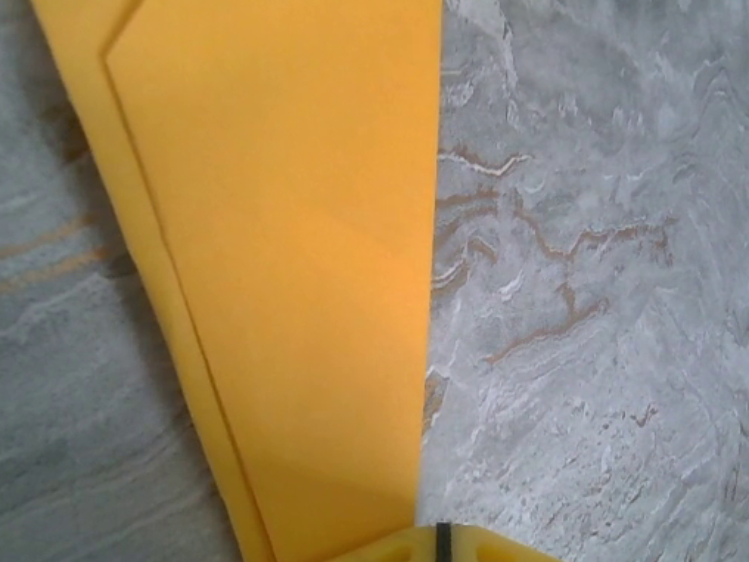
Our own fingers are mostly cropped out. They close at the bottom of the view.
how far left or right do the fingers have to go to be in line with the orange-yellow paper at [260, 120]
a. right 2.2 centimeters b. left 2.2 centimeters

b

Depth of the orange-yellow paper from the viewer?
a. 18.5 centimeters b. 11.2 centimeters c. 6.8 centimeters d. 30.4 centimeters

c

In the end effector frame, what up/down move lines me up with the orange-yellow paper?
a. up 6.6 centimeters b. down 6.6 centimeters

a

